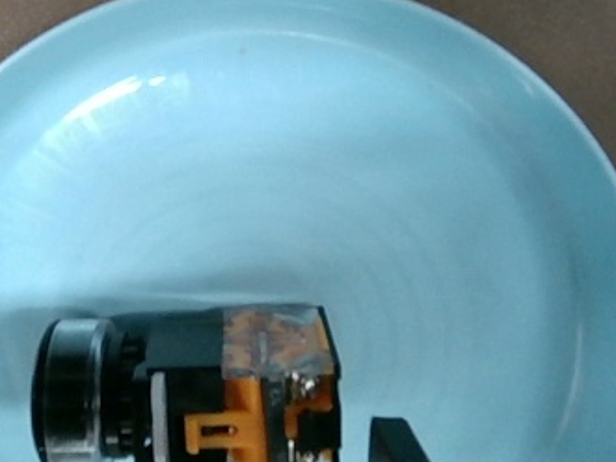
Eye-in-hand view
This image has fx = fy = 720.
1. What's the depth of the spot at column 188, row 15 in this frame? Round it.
15 centimetres from the camera.
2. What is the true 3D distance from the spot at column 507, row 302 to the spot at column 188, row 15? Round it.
About 10 centimetres apart.
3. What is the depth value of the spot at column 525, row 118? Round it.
The depth is 17 centimetres.
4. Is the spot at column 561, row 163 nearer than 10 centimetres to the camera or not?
No.
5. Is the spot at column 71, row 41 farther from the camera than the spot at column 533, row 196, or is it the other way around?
The spot at column 533, row 196, by depth.
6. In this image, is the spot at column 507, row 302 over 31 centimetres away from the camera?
No.
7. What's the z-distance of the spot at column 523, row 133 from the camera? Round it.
The spot at column 523, row 133 sits about 17 centimetres away.
